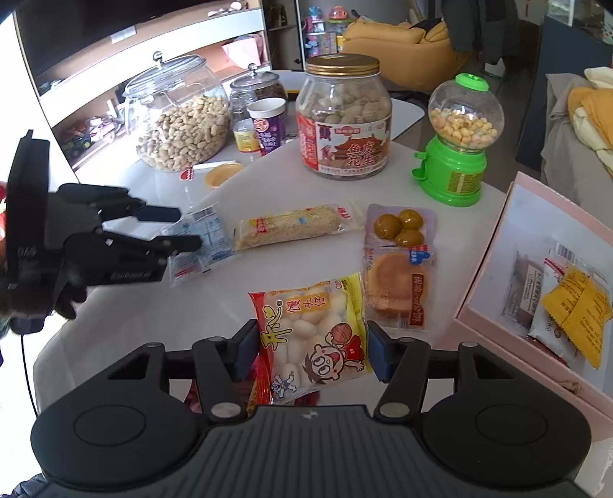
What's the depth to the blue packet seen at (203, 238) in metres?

0.286

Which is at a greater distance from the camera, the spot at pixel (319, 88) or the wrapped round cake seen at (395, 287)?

spot at pixel (319, 88)

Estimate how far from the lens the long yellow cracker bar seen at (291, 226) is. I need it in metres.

0.275

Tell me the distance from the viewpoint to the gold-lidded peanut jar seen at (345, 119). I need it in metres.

0.284

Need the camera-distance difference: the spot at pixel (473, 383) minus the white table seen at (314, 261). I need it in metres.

-0.208

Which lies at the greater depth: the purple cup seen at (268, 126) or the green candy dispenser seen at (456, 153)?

purple cup

